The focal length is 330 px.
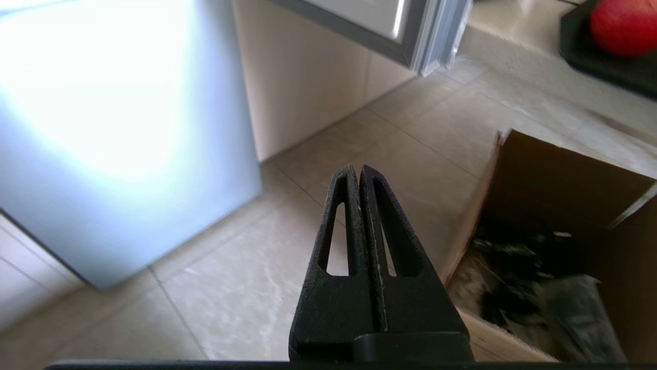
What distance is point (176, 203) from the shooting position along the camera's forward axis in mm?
1033

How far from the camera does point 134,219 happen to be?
960 millimetres

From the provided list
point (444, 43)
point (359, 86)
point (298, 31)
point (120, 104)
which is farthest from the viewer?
point (359, 86)

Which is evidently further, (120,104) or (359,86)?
(359,86)

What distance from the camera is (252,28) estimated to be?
3.130 feet

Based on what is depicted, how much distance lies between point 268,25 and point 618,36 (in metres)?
0.861

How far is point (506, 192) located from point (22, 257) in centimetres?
148.1

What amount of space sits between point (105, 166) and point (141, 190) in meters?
0.130

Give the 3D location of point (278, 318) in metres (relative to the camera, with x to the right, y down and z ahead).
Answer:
(-0.158, 0.417, 1.034)

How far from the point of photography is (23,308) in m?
0.976

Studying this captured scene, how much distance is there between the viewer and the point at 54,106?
66.2 centimetres

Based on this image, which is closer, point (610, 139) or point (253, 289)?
point (253, 289)

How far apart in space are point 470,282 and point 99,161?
1.135 m

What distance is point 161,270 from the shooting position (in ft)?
3.672

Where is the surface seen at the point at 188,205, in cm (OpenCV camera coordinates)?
(-45.6, 6.5, 107.4)

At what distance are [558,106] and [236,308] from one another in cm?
196.3

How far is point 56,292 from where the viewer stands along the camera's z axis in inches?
40.14

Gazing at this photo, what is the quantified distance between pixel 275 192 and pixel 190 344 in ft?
2.014

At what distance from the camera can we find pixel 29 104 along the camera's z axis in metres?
0.633

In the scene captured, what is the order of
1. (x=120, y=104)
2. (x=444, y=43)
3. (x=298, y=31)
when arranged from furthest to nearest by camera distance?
(x=298, y=31) → (x=120, y=104) → (x=444, y=43)

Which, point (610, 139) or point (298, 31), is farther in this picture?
point (610, 139)

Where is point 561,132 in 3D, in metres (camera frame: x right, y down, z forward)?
(1.218, -0.275, 1.715)

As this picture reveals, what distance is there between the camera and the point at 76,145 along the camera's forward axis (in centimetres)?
73.4
